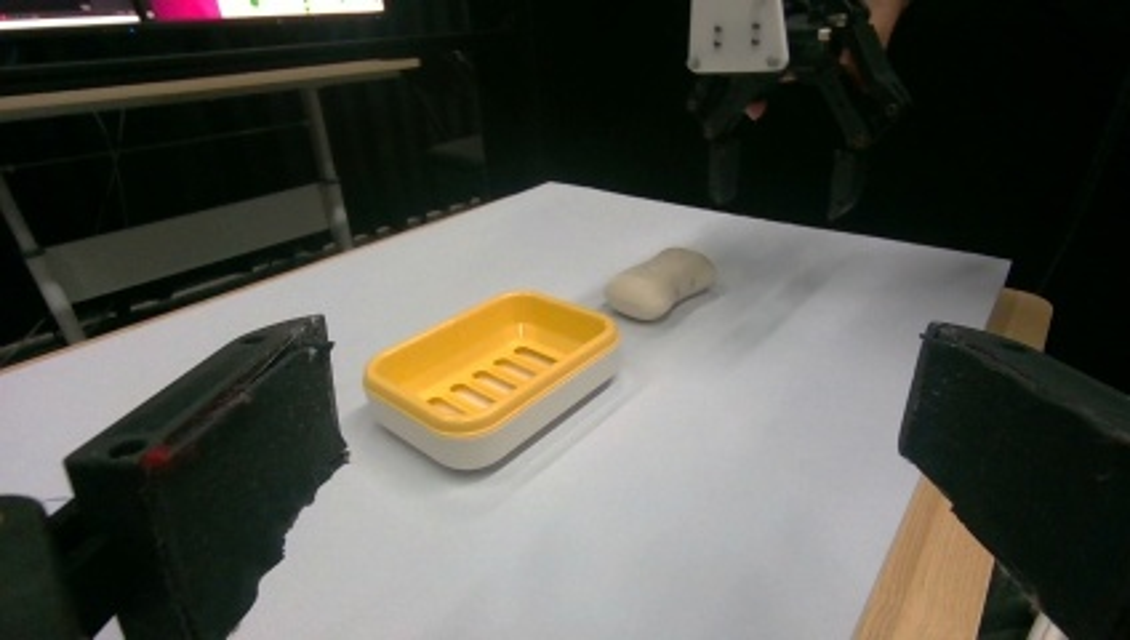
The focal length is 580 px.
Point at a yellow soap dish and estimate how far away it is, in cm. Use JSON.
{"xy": [467, 388], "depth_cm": 33.3}
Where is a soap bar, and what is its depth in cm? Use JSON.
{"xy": [654, 286], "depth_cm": 40.1}
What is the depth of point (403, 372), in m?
0.32
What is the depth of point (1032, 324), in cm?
39.6
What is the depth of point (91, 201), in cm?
170.3
